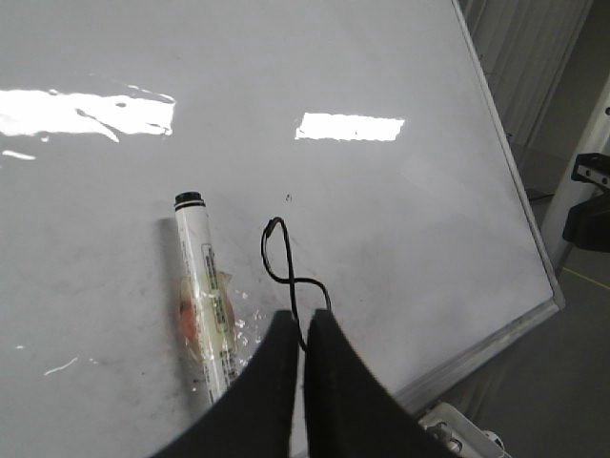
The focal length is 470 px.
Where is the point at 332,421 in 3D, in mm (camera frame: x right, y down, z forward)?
(4, 31, 69)

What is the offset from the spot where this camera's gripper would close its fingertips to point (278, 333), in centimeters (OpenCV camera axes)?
(-0.5, -0.8, -1.9)

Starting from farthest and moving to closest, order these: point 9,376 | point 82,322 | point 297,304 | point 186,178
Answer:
point 297,304, point 186,178, point 82,322, point 9,376

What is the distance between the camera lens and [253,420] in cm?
6.9

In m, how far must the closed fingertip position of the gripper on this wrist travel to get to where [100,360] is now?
0.13

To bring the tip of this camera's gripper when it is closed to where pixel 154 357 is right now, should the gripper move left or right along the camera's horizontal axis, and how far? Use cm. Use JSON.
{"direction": "left", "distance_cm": 6.9}

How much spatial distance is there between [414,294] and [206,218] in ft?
0.69

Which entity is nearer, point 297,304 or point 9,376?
point 9,376

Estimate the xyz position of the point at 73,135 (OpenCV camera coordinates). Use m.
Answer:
(-0.108, -0.034, 0.221)

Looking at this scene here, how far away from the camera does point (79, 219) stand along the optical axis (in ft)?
0.70

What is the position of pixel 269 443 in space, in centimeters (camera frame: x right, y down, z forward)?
(-0.5, 3.1, 6.3)

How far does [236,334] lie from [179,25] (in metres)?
0.18

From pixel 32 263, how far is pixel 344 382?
0.17 meters

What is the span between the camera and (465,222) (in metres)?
0.50

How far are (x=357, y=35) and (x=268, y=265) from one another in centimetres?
25.9

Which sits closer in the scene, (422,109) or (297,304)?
(297,304)

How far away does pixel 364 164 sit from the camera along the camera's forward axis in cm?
38.9

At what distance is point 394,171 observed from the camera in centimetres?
42.2

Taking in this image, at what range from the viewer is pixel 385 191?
0.40m

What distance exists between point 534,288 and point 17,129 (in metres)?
0.57

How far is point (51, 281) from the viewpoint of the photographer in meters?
0.20

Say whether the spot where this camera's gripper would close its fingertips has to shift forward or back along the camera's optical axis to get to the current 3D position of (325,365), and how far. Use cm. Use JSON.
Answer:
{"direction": "back", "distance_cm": 3.0}

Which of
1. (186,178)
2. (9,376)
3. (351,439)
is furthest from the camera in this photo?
(186,178)

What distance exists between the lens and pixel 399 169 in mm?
430

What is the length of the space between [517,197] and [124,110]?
529 mm

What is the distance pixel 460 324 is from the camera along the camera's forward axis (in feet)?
1.43

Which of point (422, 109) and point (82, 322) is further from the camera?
point (422, 109)
